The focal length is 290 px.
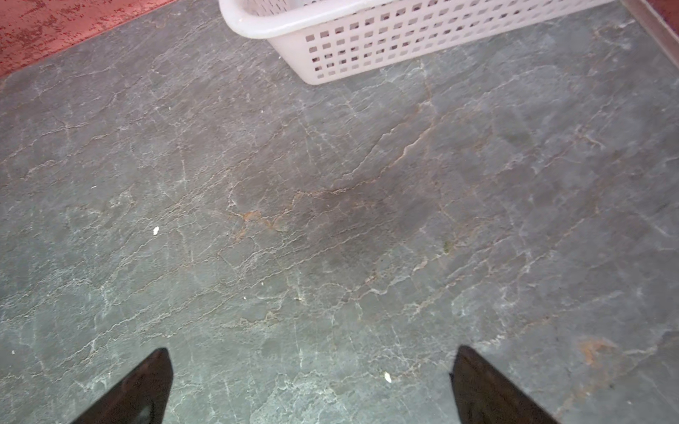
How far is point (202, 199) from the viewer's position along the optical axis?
0.854 feet

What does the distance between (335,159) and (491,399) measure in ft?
0.67

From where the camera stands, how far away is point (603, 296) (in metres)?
0.21

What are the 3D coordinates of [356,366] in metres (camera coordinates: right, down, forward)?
(0.010, 0.104, 0.212)

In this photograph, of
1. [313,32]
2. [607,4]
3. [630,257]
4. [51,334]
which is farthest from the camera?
[607,4]

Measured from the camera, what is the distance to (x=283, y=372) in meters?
0.22

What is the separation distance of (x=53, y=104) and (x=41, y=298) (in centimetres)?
22.7

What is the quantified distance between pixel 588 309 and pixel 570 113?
0.14 meters

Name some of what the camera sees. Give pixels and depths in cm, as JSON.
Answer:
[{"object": "white perforated basket", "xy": [253, 26], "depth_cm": 16.9}]

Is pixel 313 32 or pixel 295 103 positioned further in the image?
pixel 295 103

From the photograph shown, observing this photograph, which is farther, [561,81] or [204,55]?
[204,55]

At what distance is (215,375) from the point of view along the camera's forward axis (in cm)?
21.9

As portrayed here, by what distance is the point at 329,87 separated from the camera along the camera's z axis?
277 mm

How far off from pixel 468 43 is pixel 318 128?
0.15 m

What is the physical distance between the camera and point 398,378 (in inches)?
8.20

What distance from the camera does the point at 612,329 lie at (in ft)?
0.68

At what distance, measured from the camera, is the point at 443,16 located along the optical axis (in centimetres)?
21.3

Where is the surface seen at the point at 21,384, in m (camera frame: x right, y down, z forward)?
(-0.287, 0.147, 0.231)
